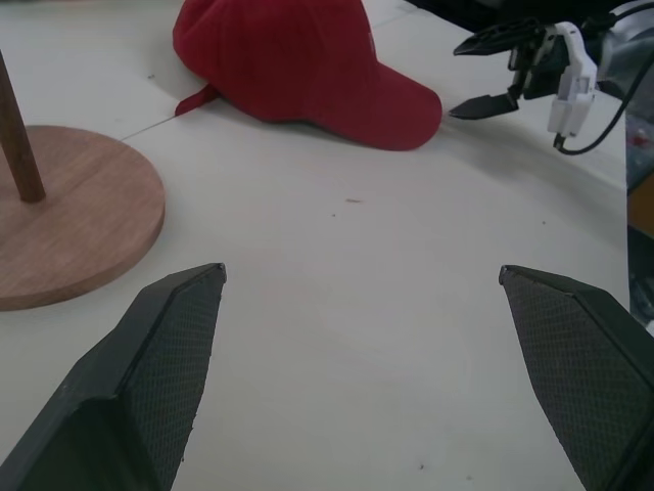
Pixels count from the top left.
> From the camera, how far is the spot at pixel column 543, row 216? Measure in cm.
36.5 cm
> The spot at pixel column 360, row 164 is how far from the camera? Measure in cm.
35.7 cm
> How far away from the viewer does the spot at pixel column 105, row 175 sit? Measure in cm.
26.3 cm
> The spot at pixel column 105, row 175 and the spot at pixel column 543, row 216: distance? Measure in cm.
35.6 cm
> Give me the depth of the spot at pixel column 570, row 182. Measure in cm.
41.6 cm
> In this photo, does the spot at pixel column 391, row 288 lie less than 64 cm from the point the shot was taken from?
Yes
